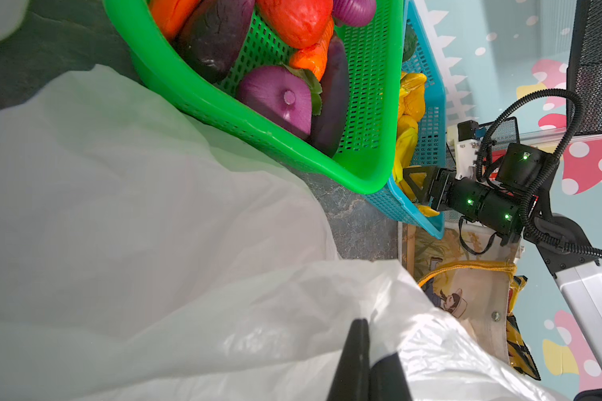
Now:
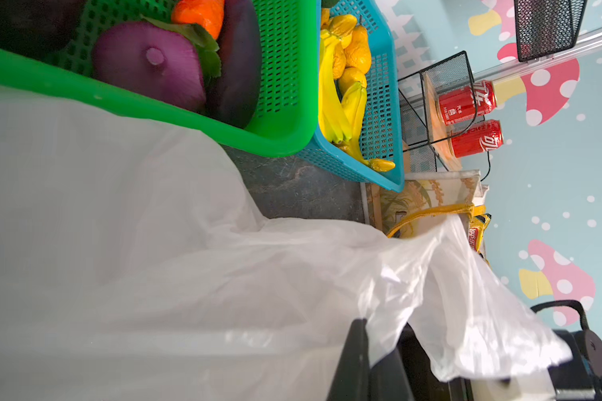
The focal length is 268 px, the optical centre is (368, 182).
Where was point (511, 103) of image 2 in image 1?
hidden
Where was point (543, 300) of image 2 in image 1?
[568, 378]
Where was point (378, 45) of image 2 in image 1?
[432, 98]
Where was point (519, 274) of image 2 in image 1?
[543, 344]
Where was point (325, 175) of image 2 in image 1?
[371, 210]
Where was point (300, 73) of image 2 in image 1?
[382, 121]
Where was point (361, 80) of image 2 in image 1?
[414, 127]
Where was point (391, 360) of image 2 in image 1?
on the gripper
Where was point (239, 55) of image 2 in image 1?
[335, 98]
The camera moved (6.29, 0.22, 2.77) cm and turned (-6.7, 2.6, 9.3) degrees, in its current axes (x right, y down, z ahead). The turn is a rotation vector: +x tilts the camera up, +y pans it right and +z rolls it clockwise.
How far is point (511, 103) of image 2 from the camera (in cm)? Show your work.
In image 1: hidden, so can't triangulate
Depth ≈ 79.7 cm
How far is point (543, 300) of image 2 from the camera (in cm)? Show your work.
In image 1: (568, 378)
Lens distortion: small, but non-square pixels can throw off triangulation
Depth ≈ 68.8 cm
